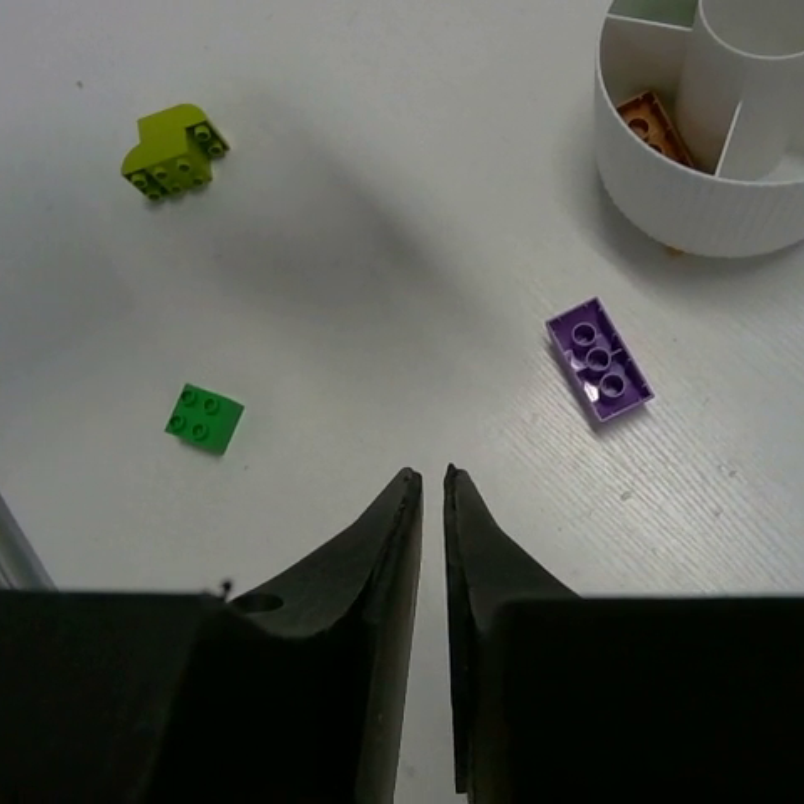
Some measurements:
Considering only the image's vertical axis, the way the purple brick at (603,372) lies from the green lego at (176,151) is down.
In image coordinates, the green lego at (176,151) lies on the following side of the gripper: left.
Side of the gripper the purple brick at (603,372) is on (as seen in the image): right
